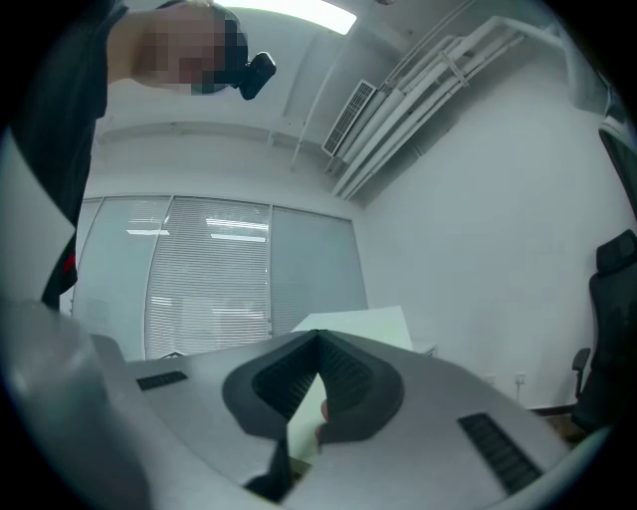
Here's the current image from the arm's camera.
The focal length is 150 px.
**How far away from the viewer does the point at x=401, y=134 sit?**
I'd say 1.17 m.

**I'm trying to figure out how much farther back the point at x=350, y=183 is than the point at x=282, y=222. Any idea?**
Close to 0.29 m.

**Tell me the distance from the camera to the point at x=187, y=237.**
Roughly 1.09 m from the viewpoint.

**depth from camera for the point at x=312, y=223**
1.72 m or so.

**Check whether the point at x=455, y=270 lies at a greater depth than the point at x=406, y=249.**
No.

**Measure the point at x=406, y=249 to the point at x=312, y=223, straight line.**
It's about 1.10 m.

